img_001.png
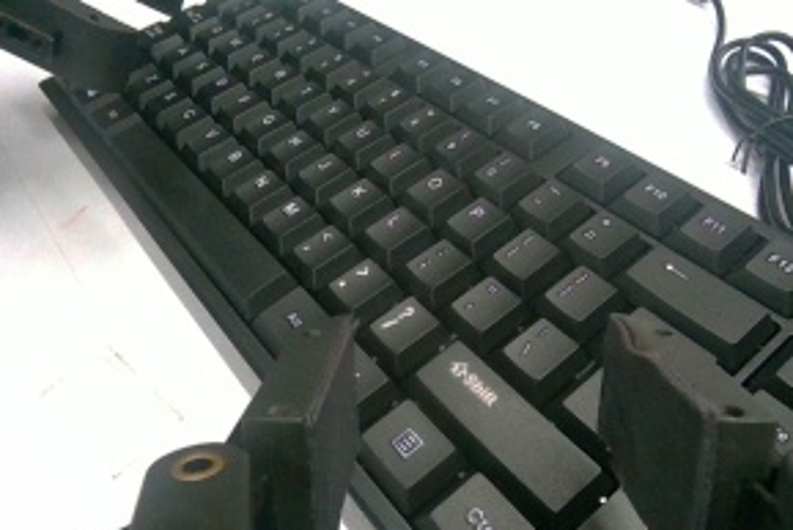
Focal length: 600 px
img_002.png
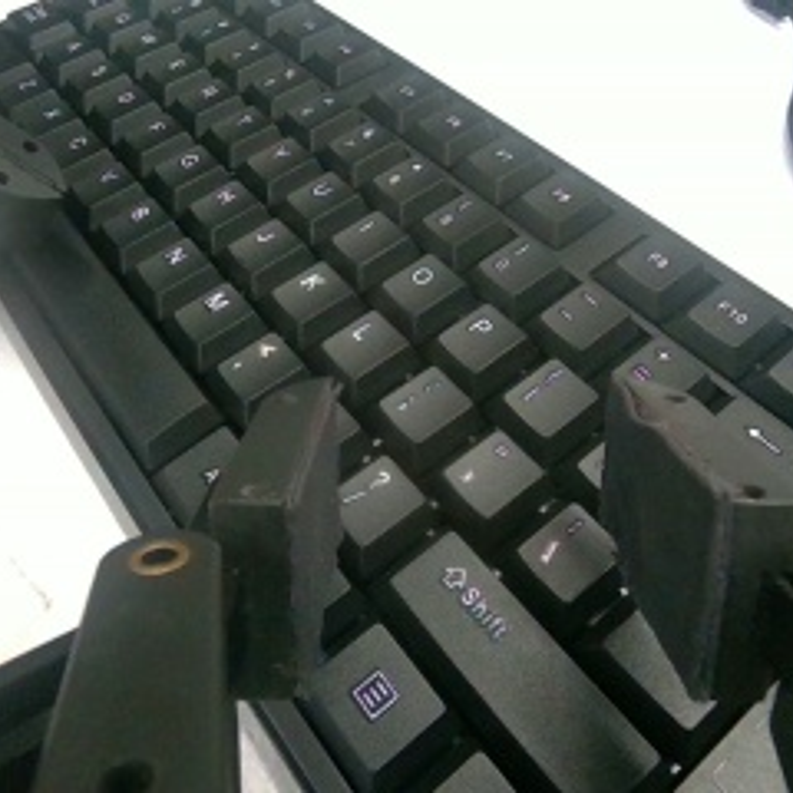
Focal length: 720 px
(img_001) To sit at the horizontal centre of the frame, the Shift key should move left.
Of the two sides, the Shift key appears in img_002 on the right.
